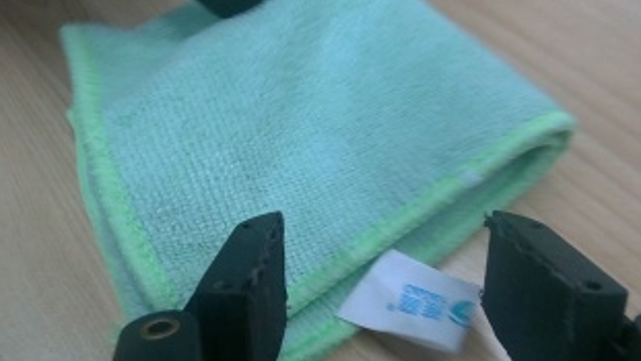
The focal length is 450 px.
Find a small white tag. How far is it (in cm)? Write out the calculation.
Pixel: (411, 302)
Endpoints: (361, 281), (467, 327)
Span in the image = sqrt((467 - 361)**2 + (327 - 281)**2) = 116 px
Real span ~ 2.9 cm
Depth = focal length * real span / span in the image = 450 * 2.9 / 116 = 11.2 cm
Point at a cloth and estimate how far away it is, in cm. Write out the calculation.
Pixel: (324, 110)
Endpoints: (94, 224), (563, 112)
Span in the image = sqrt((563 - 94)**2 + (224 - 112)**2) = 482 px
Real span ~ 13.8 cm
Depth = focal length * real span / span in the image = 450 * 13.8 / 482 = 12.9 cm
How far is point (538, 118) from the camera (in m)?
0.120
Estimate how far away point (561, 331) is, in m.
0.066
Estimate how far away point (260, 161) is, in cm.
11.3
